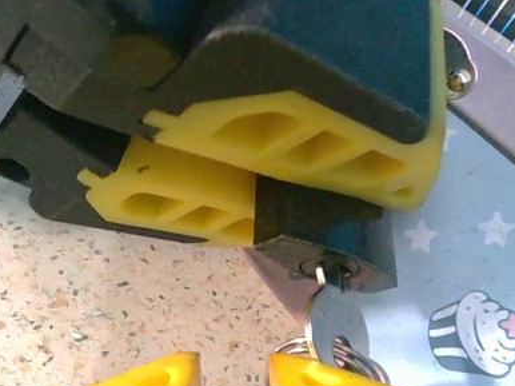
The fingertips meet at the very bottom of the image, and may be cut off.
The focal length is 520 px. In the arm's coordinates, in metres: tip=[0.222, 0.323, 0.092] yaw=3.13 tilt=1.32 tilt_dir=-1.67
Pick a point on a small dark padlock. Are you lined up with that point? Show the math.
Small dark padlock: at (324, 234)
Where the gripper would land if lowered straight down: below the picture
Error right in the picture ~ 0.007 m
Error up in the picture ~ 0.014 m
Picture right, in the arm's axes = (cos(yaw), sin(yaw)) = (cos(3.13), sin(3.13)) = (-1.000, 0.012)
Picture up, in the arm's axes = (-sin(yaw), cos(yaw)) = (-0.012, -1.000)
Move = error right * picture right + error up * picture up = 0.007 * (-1.000, 0.012) + 0.014 * (-0.012, -1.000) = (-0.007, -0.014) m
Target = tip + move = (0.222, 0.323) + (-0.007, -0.014) = (0.215, 0.309) m
Length of the move = sqrt((-0.007)**2 + (-0.014)**2) = 0.016 m
Lined up (within 0.02 m)? 0.016 < 0.02, so yes
